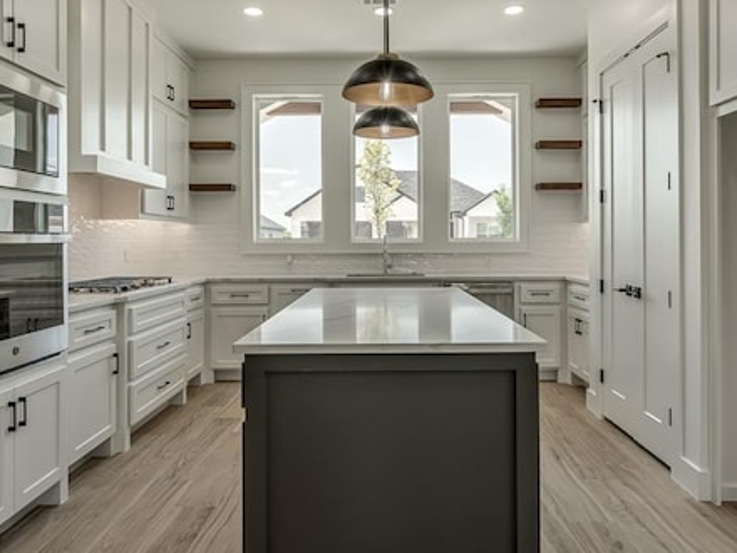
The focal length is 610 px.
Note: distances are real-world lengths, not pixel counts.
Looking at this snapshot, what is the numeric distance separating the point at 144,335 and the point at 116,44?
1.81 m

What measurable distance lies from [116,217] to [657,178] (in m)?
3.60

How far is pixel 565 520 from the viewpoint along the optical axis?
2664 mm

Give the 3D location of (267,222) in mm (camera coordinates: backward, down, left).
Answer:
(-5817, -528, 963)

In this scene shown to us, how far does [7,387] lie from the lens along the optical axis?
7.91ft

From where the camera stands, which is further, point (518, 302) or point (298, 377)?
point (518, 302)

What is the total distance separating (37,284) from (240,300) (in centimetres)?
275

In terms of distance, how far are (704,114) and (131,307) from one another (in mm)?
3237

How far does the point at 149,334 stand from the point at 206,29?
253 centimetres

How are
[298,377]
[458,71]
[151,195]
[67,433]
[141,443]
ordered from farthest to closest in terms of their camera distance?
[458,71] → [151,195] → [141,443] → [67,433] → [298,377]

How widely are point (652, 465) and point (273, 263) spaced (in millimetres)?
3647

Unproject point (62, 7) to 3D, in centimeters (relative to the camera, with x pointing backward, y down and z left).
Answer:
(-276, -124, 140)

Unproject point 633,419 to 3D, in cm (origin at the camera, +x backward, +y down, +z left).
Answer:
(-359, 84, -157)

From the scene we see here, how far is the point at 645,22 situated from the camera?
320 centimetres

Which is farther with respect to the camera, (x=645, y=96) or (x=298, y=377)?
(x=645, y=96)

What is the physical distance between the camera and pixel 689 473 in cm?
288

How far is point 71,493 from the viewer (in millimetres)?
3076

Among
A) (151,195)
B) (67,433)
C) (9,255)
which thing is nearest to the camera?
(9,255)

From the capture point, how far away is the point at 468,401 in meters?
1.90

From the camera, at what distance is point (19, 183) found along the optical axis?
2.42 meters

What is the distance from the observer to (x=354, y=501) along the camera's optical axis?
1939 millimetres

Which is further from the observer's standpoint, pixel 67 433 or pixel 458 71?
pixel 458 71

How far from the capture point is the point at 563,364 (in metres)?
5.24
